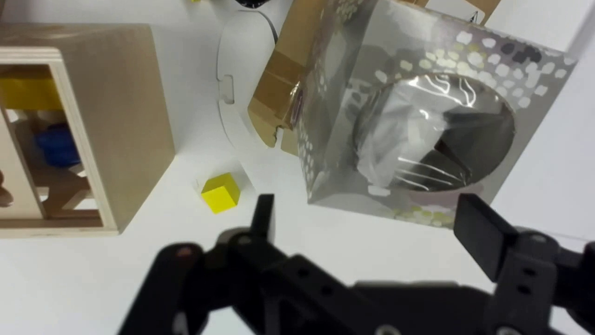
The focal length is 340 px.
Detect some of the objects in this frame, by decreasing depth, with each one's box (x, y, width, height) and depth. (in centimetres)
- yellow cube: [201, 173, 39, 41]; 36.7 cm
- white cardboard piece: [217, 11, 58, 143]; 32.1 cm
- brown cardboard box: [248, 0, 252, 155]; 29.8 cm
- yellow block: [0, 66, 63, 44]; 29.6 cm
- wooden box: [0, 24, 174, 213]; 23.6 cm
- gray tissue box: [292, 0, 283, 228]; 16.2 cm

